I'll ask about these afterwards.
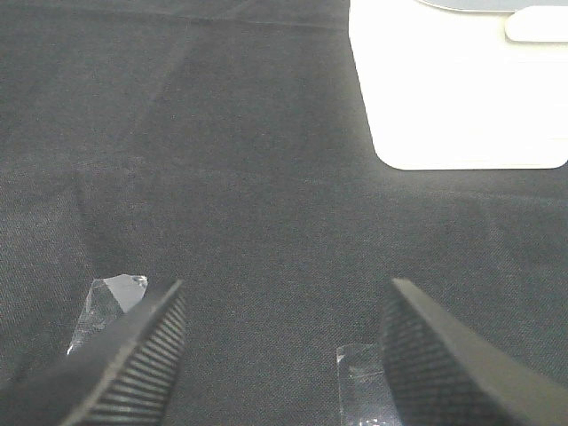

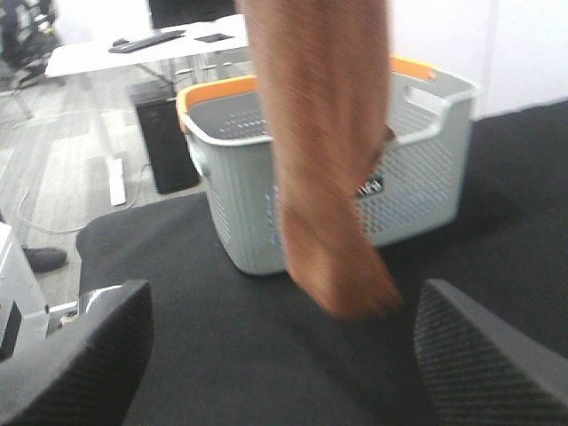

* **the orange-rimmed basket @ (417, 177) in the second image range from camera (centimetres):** 47.5
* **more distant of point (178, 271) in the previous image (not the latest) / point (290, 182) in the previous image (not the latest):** point (290, 182) in the previous image (not the latest)
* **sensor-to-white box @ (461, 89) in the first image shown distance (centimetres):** 40.5
